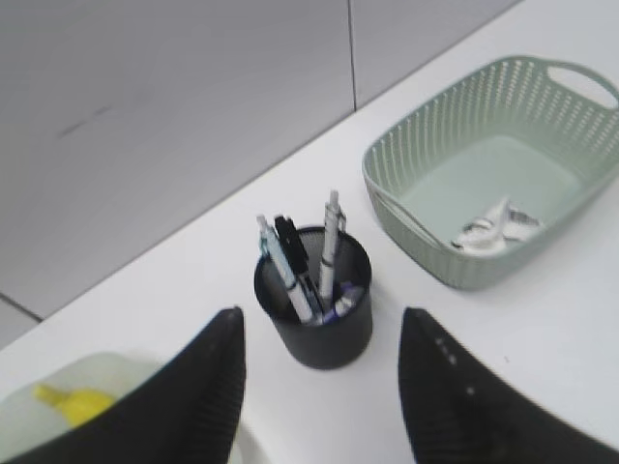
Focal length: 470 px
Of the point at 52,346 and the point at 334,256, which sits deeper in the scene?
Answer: The point at 52,346.
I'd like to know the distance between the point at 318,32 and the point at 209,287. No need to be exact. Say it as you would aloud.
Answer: Ten inches.
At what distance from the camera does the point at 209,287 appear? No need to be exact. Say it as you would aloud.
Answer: Eighteen inches.
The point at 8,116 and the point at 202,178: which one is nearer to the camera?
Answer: The point at 8,116.
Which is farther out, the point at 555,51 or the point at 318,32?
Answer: The point at 555,51.
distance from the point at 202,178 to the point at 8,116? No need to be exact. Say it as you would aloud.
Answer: Seven inches.
